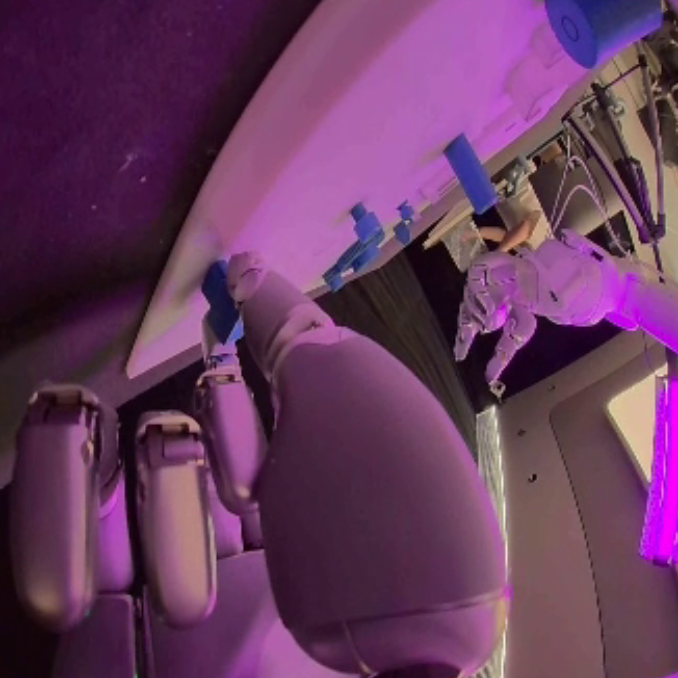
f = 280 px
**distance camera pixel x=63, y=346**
7.5 centimetres

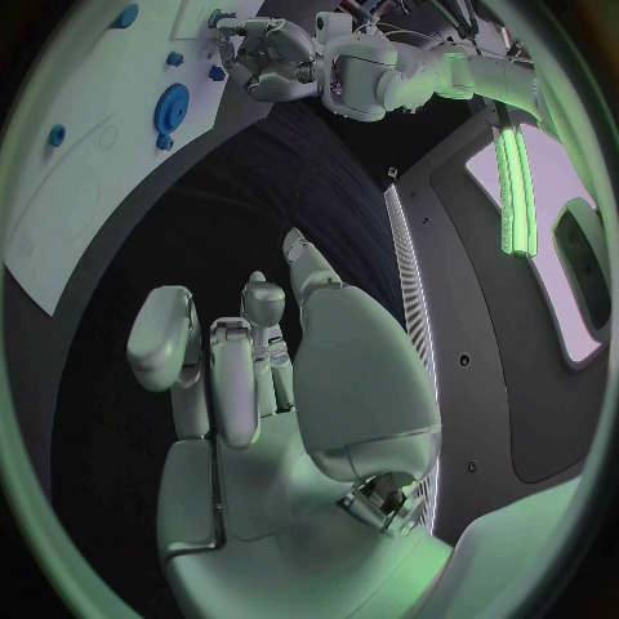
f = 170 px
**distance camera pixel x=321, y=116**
198.4 centimetres

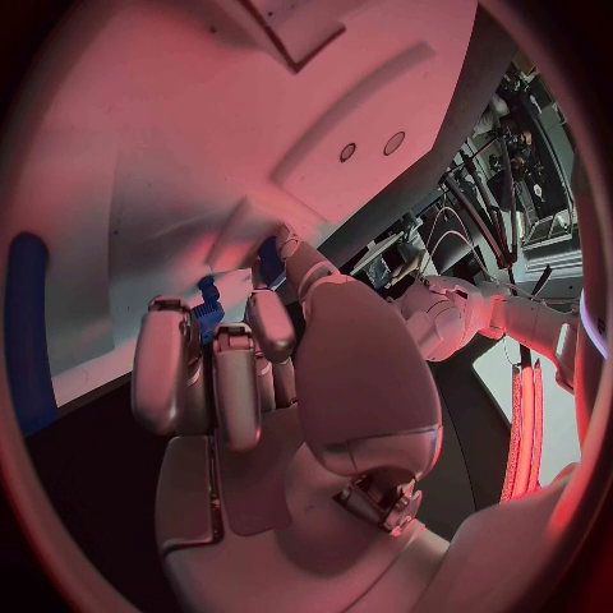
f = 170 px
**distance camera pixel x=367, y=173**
12.2 centimetres

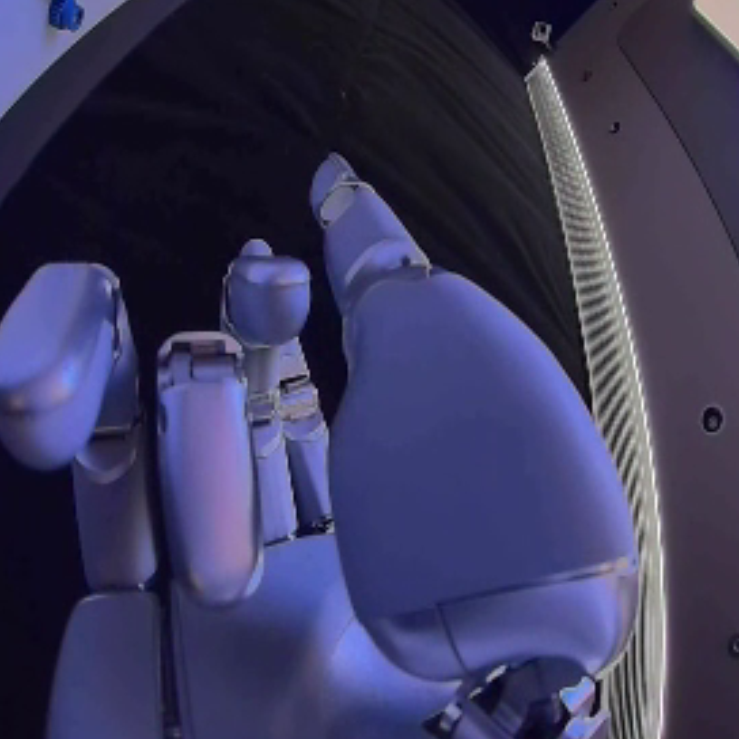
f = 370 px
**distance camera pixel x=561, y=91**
215.3 centimetres

